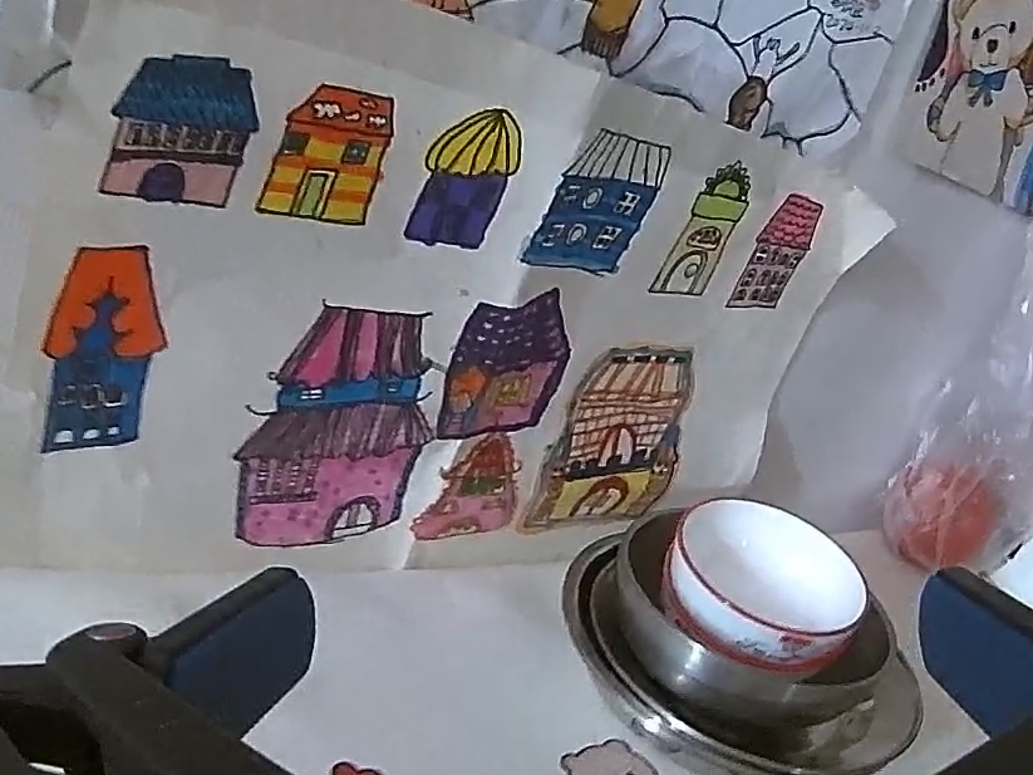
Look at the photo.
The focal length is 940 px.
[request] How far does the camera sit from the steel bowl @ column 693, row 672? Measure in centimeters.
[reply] approx. 35.0 cm
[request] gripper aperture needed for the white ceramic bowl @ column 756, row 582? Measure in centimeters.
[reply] approx. 8.6 cm
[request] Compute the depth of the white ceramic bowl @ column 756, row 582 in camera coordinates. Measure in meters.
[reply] approx. 0.385 m
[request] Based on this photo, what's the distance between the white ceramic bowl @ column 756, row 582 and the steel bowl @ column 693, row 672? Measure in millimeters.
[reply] approx. 53 mm
